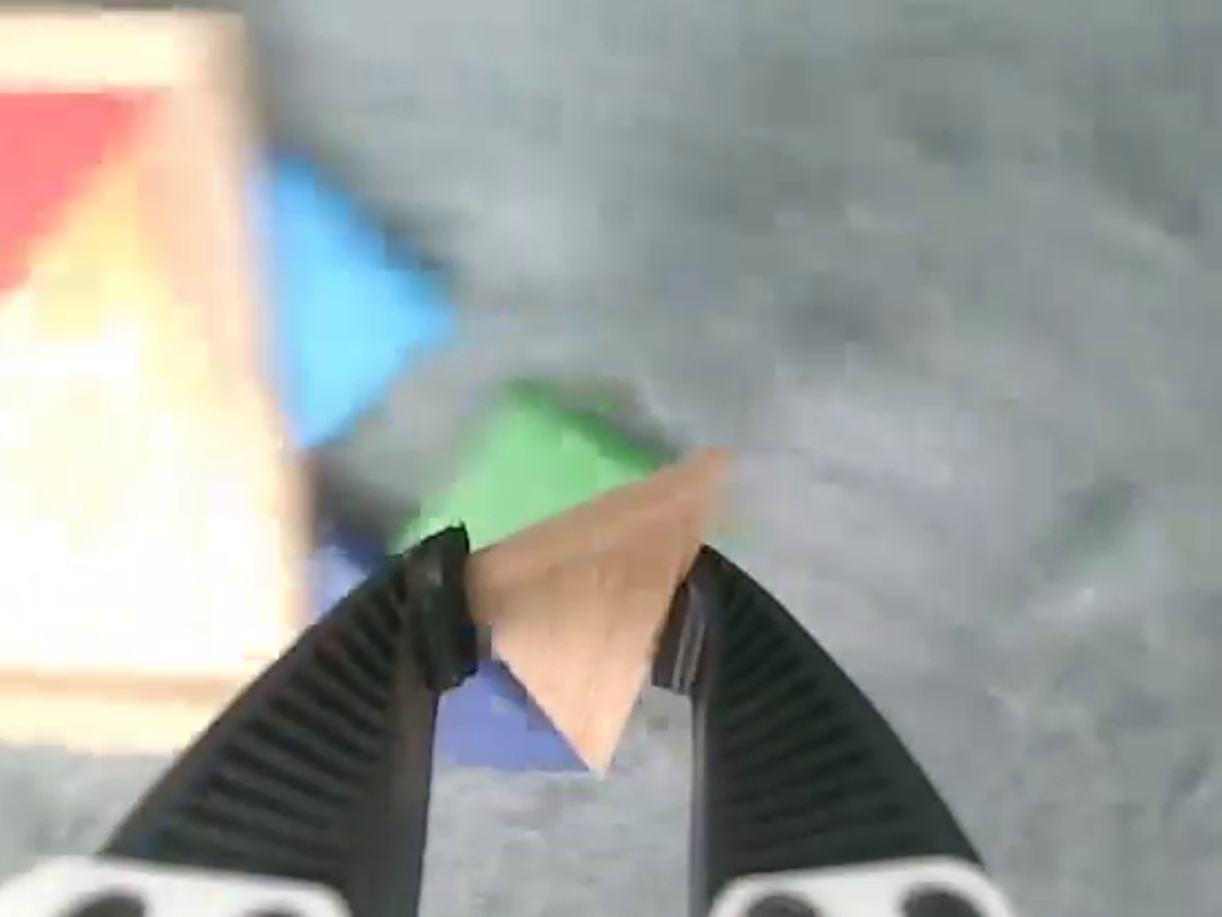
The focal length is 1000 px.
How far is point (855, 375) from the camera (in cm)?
15.6
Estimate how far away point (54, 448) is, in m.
0.16
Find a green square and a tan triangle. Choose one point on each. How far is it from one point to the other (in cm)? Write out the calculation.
Green square: at (521, 468), depth: about 15.5 cm
Tan triangle: at (592, 577), depth: about 11.4 cm
Offset in the image plane: about 1.6 cm
Depth offset = 15.5 - 11.4 = 4.1 cm
Distance = sqrt(offset in the image plane^2 + depth offset^2) = sqrt(1.6^2 + 4.1^2) = 4.4 cm
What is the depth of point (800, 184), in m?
0.14
